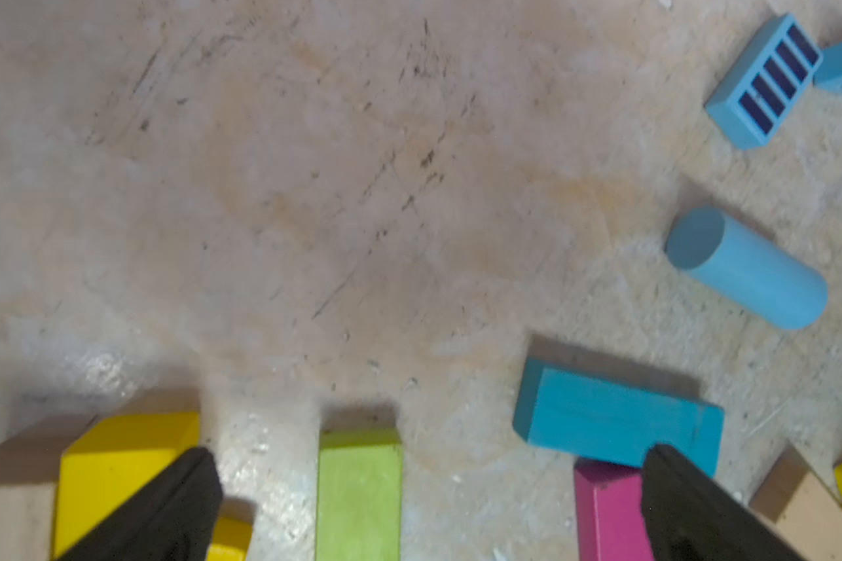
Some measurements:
the magenta bar at (607, 524) from fingertips, gripper axes (centimeters; positive means right and down and forward) ... [+7, +9, +4]
the yellow block at (117, 457) axial distance ahead of gripper (centimeters) ... 2
side shift to align with the light blue cylinder at (743, 266) (centimeters; count right as positive) ... +13
the lime-green wooden brick at (359, 512) L-R distance from jaws (centimeters; count right as positive) ... -2
the light blue cylinder at (743, 266) ahead of fingertips along the approach axis (centimeters) ... 9
